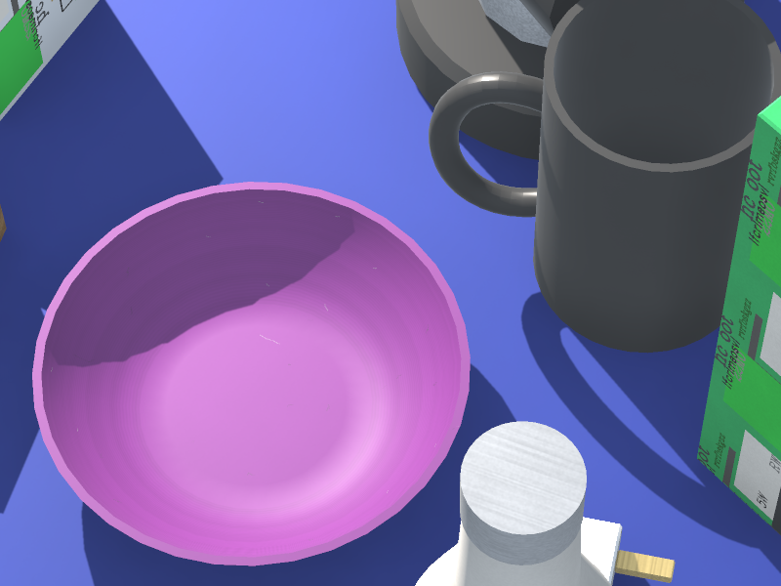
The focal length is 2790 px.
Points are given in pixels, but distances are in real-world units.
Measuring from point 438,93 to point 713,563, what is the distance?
0.195 metres

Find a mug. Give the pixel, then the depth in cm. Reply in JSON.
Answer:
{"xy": [609, 209], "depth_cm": 87.0}

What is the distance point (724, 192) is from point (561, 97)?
0.234ft

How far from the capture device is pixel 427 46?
38.04 inches

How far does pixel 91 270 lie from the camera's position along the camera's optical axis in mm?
928

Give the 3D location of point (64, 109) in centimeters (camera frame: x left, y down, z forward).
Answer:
(11.6, -6.5, 99.5)

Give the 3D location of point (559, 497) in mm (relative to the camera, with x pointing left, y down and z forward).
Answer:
(-40, 48, 657)

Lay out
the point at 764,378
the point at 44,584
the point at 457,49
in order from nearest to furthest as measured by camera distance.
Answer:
the point at 764,378, the point at 44,584, the point at 457,49

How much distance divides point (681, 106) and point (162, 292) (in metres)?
0.186

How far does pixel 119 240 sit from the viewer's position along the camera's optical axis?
3.061ft

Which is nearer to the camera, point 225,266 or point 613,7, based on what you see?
point 613,7

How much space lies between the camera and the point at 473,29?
3.172 ft

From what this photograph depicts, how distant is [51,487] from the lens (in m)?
0.918

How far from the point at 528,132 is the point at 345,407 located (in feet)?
0.388

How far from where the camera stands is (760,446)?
874 mm

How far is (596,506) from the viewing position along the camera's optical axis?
912mm

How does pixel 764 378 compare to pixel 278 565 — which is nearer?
pixel 764 378

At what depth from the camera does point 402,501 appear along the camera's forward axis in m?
0.880
